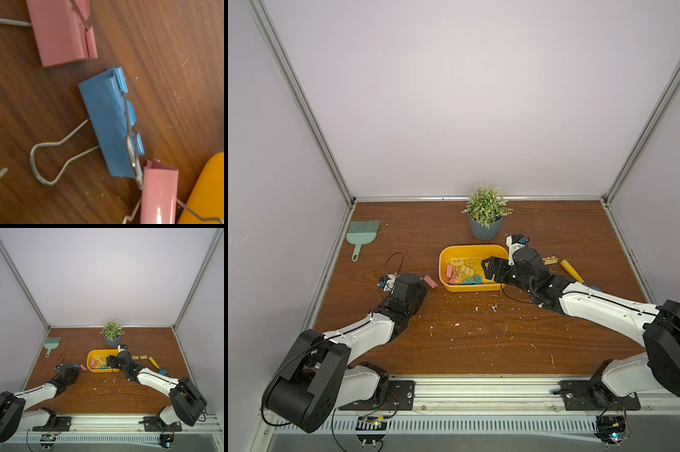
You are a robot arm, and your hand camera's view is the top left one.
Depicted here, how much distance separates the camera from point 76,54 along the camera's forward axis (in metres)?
0.090

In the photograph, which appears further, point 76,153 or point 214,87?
point 214,87

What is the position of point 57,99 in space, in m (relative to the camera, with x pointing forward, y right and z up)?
(0.108, -0.025, 0.005)

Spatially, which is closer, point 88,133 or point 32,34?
point 32,34

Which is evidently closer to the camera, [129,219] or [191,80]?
[129,219]

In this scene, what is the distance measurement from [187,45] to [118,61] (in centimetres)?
7.8

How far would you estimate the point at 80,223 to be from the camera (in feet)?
0.395

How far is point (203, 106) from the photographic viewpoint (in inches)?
7.81

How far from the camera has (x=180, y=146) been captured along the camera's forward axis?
0.578ft

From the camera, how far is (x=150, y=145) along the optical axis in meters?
0.152

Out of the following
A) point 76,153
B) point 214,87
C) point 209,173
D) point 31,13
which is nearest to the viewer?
point 31,13

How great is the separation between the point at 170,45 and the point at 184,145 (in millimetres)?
76

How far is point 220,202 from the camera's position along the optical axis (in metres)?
0.152

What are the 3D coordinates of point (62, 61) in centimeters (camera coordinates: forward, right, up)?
(9.3, -2.0, 1.9)

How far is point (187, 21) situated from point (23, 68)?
0.135 metres

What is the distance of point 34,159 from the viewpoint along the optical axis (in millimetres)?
102

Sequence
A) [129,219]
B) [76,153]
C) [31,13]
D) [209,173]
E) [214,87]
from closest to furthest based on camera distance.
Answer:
[31,13] → [76,153] → [129,219] → [209,173] → [214,87]

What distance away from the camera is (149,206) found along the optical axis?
12.0cm

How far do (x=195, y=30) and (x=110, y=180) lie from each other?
13.4 cm

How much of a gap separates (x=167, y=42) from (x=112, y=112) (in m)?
0.081

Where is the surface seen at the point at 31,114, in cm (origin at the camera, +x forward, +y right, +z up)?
(10.1, -3.4, -0.1)

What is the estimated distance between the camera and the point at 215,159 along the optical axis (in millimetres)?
189

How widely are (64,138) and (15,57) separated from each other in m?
0.040
